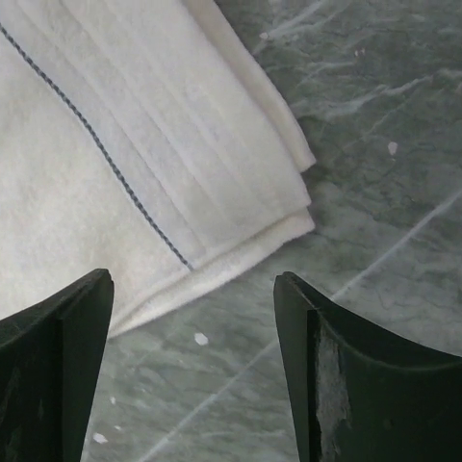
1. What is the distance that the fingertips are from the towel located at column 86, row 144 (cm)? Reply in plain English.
From the fingertips, the distance to the towel located at column 86, row 144 comes to 8.9 cm.
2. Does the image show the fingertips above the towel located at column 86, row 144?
No.
